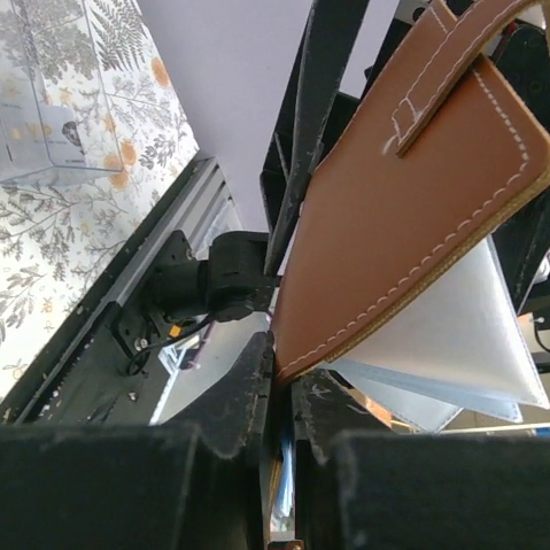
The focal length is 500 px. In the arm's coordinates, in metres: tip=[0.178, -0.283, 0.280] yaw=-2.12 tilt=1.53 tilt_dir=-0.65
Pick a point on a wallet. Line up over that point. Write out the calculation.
Wallet: at (444, 154)
Going straight down, the gripper lands at: (279, 341)
Gap right in the picture ~ -0.048 m (measured in the arm's xy plane; from this camera angle, the point appears right of the landing spot)
Gap up in the picture ~ 0.009 m
Picture right, in the arm's axes = (cos(yaw), sin(yaw)) = (cos(-2.12), sin(-2.12)) = (-0.522, -0.853)
Picture up, in the arm's axes = (-sin(yaw), cos(yaw)) = (0.853, -0.522)
Move = gap right * picture right + gap up * picture up = -0.048 * (-0.522, -0.853) + 0.009 * (0.853, -0.522) = (0.033, 0.036) m
New position = tip + move = (0.178, -0.283) + (0.033, 0.036) = (0.211, -0.247) m
Length of the move = sqrt(0.033**2 + 0.036**2) = 0.049 m
Lined up to begin with (within 0.02 m)? 0.049 >= 0.02, so no
